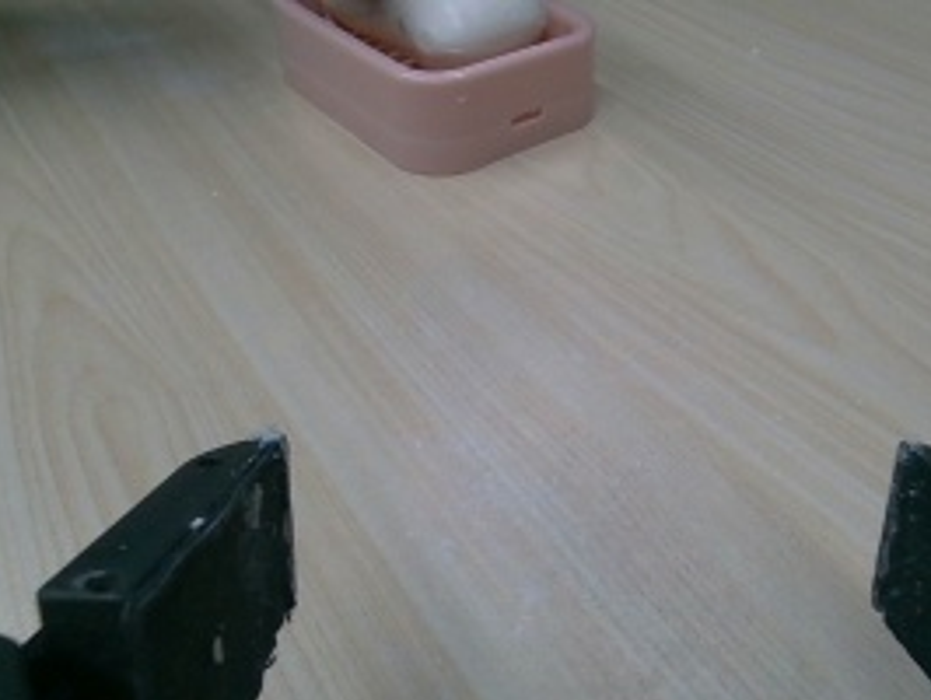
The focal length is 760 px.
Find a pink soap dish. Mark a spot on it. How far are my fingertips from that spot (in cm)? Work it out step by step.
Where the fingertips would meet: at (570, 463), depth ≈ 11.2 cm
Pink soap dish: at (442, 120), depth ≈ 25.3 cm
Forward = object depth - fingertip depth = 25.3 - 11.2 = 14.1 cm
Right of the fingertips ≈ -3.1 cm
Down from the fingertips ≈ -10.6 cm
Distance = √(forward² + right² + down²) = √(14.1² + (-3.1)² + (-10.6)²) = 17.9 cm
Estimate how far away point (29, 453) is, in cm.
18.3
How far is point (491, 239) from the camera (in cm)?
23.8
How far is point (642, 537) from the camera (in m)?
0.164
